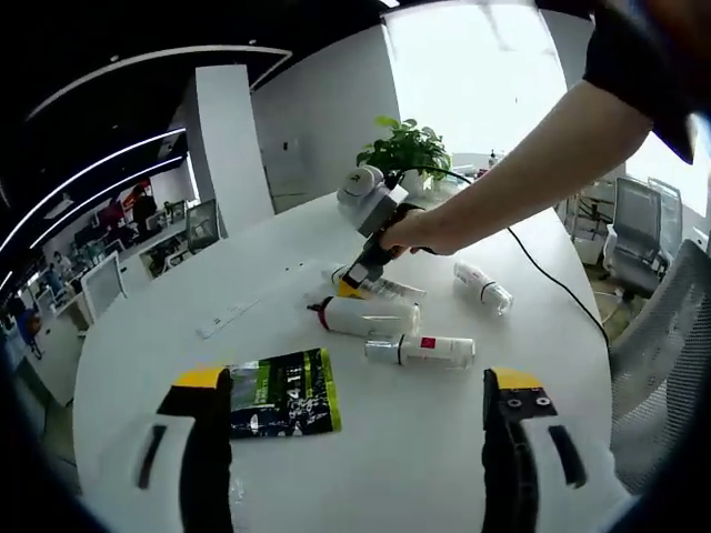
Tell me the distance between the surface at [514, 128] and the surface at [297, 454]. Report lengths in feet. Answer in a sentence.
Answer:
Measured in 3D, the distance from the surface at [514, 128] to the surface at [297, 454] is 8.2 feet.
Quick one: depth of the surface at [297, 454] in feet? Answer in a sentence.
Answer:
Along the camera's viewing axis, the surface at [297, 454] is 0.5 feet out.
Distance to the surface at [514, 128] exceeds distance to the surface at [501, 221] by how much in feet? Answer in a sentence.
Answer:
The surface at [514, 128] sits deeper in the scene than the surface at [501, 221], by 4.4 feet.
What distance separates the surface at [503, 272] from the camera in feet? Answer in a sentence.
Answer:
The camera sees the surface at [503, 272] at a depth of 1.2 feet.
What depth would a depth sensor at the camera report for the surface at [334, 177] in feet? Answer in a sentence.
Answer:
The depth at the surface at [334, 177] is 9.3 feet.
The surface at [501, 221] is how far from the surface at [482, 97] in feet? Answer in a sentence.
Answer:
Taking depth into account, the surface at [482, 97] and the surface at [501, 221] are 7.6 feet apart.
checking depth order, the surface at [312, 73] or the surface at [482, 97] nearer the camera? Answer in a sentence.
Answer:
Of the surface at [312, 73] and the surface at [482, 97], the camera is closer to the surface at [482, 97].
Please determine how far apart the surface at [312, 73] and the surface at [334, 177] are. Report lengths in feet. Answer in a sentence.
Answer:
From the surface at [312, 73] to the surface at [334, 177] it is 5.0 feet.
